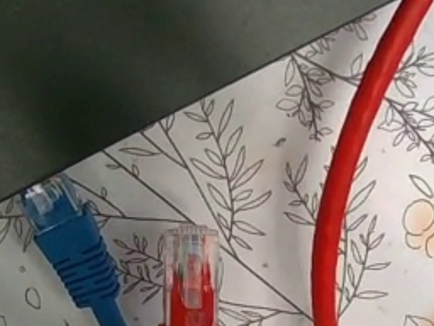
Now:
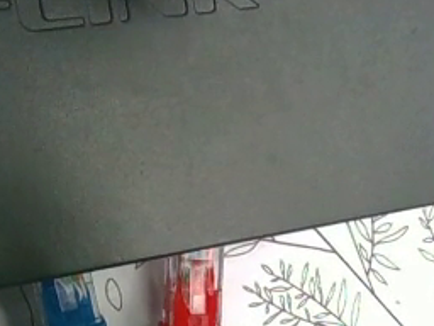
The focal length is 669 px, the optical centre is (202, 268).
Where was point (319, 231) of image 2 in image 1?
[172, 204]
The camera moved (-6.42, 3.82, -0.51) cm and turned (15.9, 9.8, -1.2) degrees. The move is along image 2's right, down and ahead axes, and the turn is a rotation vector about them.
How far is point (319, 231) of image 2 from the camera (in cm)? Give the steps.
In image 1: (172, 204)
Lens distortion: small
With the camera's turn undone = (172, 204) rotated by (-15.9, -9.8, 1.2) degrees = (53, 390)
Disparity in x = 53 - 319 = -266 px
Pixels from centre = 53 - 202 = -149 px
Depth = (focal length · move right - pixels from centre · move ahead) / disparity = (669 · (-6.42) - (-149) · (-0.51)) / (-266) = (-4294.98 - 75.99) / (-266) = -4370.97 / (-266) = 16.4 cm
